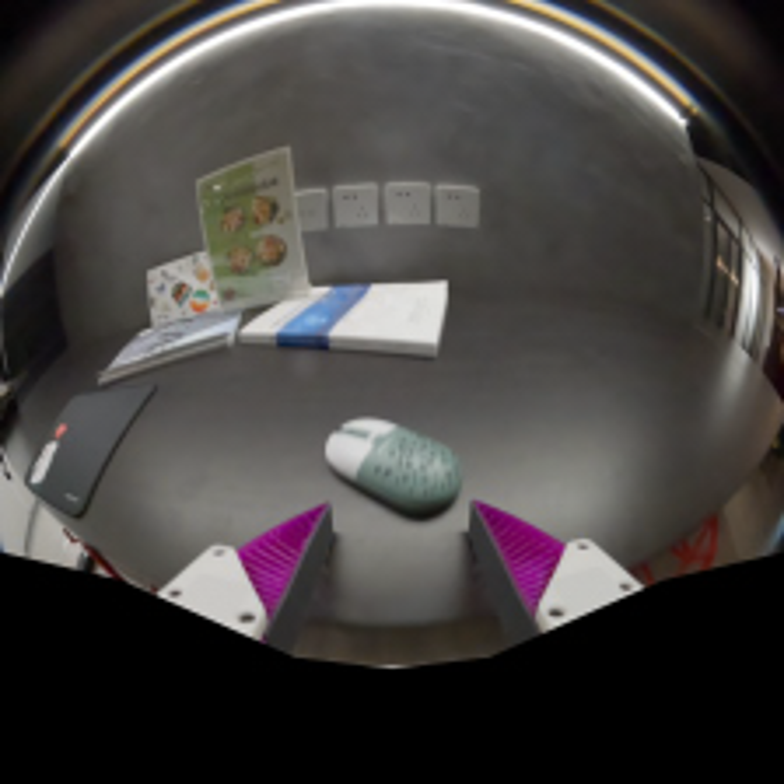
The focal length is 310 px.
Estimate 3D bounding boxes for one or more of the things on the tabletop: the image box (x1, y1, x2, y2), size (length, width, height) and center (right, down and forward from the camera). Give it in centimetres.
green and white computer mouse: [326, 416, 462, 514]; [10.2, 5.1, 2.9]; [-0.1, 5.3, 21.8] cm

